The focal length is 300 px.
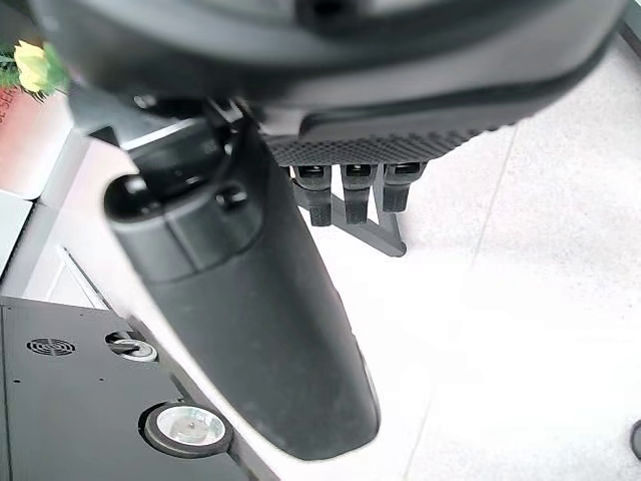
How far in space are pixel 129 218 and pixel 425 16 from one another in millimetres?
52

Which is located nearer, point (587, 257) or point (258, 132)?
point (258, 132)

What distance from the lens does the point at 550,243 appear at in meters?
0.416

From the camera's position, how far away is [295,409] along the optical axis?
0.228ft

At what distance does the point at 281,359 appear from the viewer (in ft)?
0.206

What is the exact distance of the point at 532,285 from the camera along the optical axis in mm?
416

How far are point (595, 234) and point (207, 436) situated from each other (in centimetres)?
75.6

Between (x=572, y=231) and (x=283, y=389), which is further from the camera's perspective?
(x=572, y=231)

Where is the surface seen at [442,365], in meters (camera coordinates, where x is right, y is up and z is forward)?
(0.189, -0.180, 0.461)

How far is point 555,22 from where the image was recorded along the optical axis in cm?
4.2

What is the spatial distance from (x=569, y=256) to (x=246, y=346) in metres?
0.483

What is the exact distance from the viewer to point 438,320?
48.1cm

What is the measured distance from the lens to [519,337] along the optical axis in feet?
1.346

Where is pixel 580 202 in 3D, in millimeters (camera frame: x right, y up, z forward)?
(351, 59, 406)

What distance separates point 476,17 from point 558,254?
0.476 metres

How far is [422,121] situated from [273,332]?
53mm

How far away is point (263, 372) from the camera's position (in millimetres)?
63

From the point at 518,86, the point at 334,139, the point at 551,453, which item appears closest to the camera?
the point at 518,86

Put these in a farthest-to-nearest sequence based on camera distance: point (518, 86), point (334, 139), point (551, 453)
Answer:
1. point (551, 453)
2. point (334, 139)
3. point (518, 86)

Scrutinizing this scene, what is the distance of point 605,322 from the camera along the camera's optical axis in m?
0.360

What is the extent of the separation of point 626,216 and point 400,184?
402 mm

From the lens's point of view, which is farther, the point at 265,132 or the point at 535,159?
the point at 535,159

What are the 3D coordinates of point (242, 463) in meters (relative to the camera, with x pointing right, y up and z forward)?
(-0.147, -0.421, 0.590)
